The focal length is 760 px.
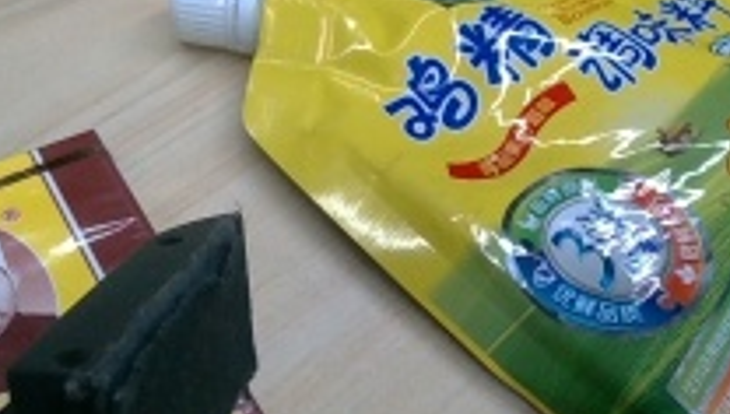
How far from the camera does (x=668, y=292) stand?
0.141 meters

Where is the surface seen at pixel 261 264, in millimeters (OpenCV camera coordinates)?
(-21, 12, 163)

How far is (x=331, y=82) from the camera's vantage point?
0.178 meters

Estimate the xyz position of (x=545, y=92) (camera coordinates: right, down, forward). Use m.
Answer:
(0.042, -0.027, 0.174)

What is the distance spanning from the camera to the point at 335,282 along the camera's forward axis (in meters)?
0.162

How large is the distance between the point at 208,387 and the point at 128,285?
0.014 meters

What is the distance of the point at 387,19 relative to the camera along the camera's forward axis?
0.188 metres

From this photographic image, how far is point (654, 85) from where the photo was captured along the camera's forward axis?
0.174 metres

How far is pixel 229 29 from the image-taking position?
0.619 feet

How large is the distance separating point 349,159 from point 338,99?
1.6cm

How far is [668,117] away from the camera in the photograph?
168 mm

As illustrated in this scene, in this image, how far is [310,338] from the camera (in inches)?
6.07

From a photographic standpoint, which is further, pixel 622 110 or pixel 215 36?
pixel 215 36

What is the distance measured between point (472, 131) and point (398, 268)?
3.6 cm

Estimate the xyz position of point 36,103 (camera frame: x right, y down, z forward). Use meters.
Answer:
(-0.074, -0.024, 0.185)

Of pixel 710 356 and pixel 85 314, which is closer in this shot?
pixel 85 314

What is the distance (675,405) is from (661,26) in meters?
0.104

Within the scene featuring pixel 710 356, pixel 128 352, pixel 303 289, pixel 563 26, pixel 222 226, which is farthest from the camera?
pixel 563 26

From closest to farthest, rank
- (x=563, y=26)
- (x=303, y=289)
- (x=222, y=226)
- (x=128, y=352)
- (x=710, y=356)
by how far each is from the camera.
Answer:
(x=128, y=352)
(x=222, y=226)
(x=710, y=356)
(x=303, y=289)
(x=563, y=26)

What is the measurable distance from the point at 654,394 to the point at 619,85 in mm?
76

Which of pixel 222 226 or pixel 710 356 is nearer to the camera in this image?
pixel 222 226

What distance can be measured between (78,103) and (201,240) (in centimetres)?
11.0

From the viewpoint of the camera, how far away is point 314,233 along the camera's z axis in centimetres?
16.9
